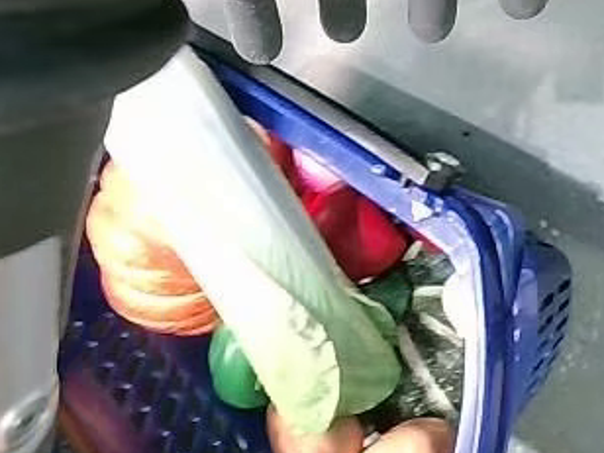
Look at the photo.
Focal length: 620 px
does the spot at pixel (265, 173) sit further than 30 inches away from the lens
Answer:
No.
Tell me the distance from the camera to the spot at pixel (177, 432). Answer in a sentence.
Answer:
Along the camera's viewing axis, the spot at pixel (177, 432) is 20.9 inches out.
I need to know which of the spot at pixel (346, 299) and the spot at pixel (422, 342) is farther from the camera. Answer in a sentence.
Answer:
In terms of distance to the camera, between the spot at pixel (346, 299) and the spot at pixel (422, 342) the larger belongs to the spot at pixel (422, 342).
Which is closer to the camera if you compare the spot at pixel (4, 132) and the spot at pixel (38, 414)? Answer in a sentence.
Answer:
Comparing how far the spot at pixel (4, 132) and the spot at pixel (38, 414) are from the camera, the nearer is the spot at pixel (4, 132).
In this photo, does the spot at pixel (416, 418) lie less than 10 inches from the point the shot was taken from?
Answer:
No.
